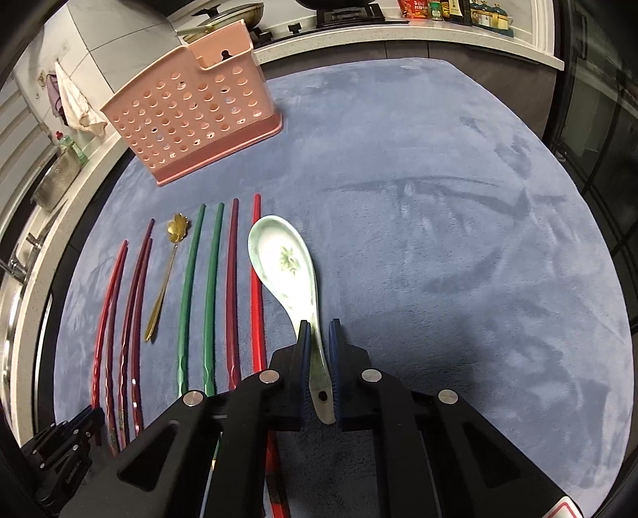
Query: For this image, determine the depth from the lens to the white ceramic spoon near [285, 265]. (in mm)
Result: 151mm
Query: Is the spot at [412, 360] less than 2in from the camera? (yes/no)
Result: no
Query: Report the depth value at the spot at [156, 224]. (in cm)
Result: 23cm
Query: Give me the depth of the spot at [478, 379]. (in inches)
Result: 4in
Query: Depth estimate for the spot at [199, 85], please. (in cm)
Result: 17cm
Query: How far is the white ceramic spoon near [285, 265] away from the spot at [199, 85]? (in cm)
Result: 21cm
